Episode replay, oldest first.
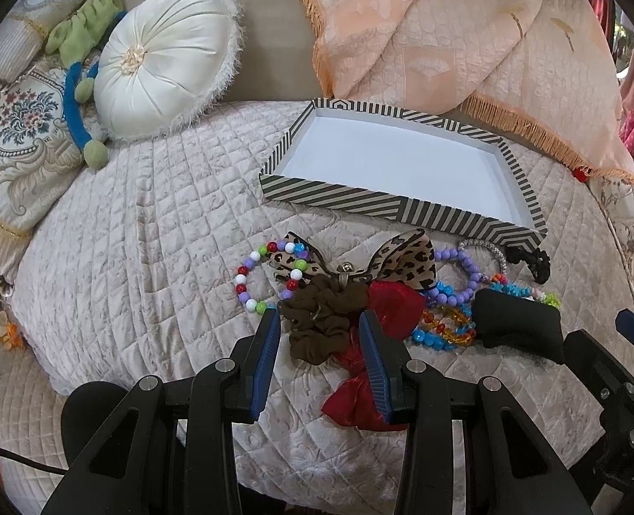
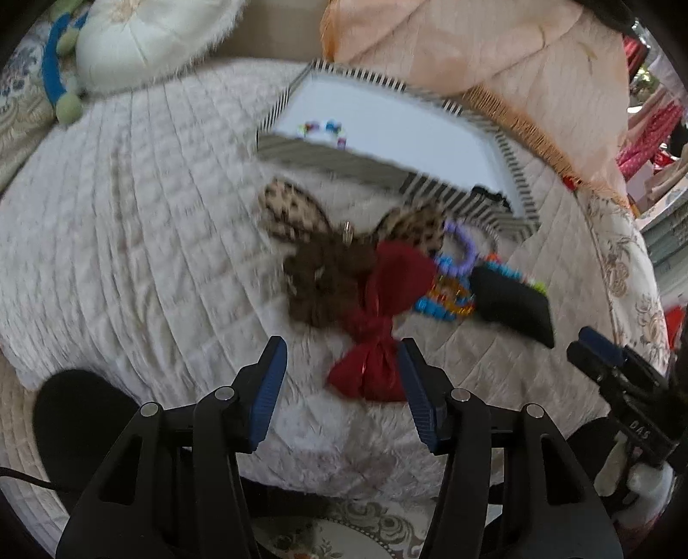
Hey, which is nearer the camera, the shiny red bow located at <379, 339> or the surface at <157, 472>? surface at <157, 472>
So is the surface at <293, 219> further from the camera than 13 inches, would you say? no
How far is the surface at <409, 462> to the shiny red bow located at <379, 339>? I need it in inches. 3.9
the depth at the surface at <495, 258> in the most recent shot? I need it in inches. 9.1
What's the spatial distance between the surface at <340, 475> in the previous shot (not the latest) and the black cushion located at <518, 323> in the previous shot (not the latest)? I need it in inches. 7.1
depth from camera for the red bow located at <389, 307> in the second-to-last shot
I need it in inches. 6.9
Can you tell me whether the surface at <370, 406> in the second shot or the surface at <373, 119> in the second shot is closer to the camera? surface at <370, 406> in the second shot
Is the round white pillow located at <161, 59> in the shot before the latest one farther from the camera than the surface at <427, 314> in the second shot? yes
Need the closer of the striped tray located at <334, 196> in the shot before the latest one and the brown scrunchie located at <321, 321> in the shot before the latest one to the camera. brown scrunchie
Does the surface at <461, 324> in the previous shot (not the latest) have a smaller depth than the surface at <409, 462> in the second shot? no
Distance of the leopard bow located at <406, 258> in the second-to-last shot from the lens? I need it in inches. 7.3
